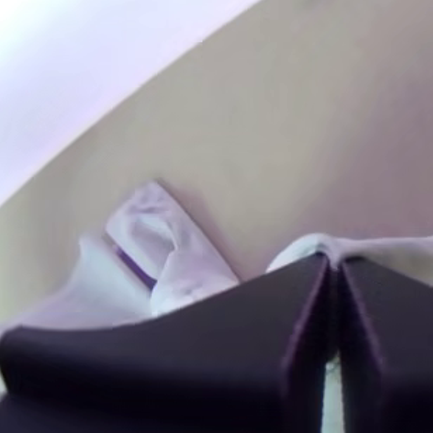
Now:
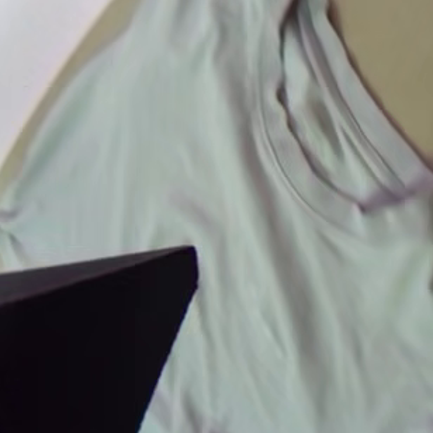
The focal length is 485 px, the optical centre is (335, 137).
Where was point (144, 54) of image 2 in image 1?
[187, 148]
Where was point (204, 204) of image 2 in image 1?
hidden
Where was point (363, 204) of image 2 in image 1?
out of view
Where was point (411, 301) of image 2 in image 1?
out of view
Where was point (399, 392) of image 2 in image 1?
out of view
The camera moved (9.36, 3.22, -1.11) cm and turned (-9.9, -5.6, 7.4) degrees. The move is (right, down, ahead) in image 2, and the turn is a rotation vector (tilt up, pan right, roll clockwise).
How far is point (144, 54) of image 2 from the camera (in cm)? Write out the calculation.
Match in image 1: (187, 148)
Lens distortion: too large to triangulate
Depth by eye ≈ 44.8 cm
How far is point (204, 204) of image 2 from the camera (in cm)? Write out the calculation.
Match in image 1: hidden, so can't triangulate
Depth by eye ≈ 37.8 cm
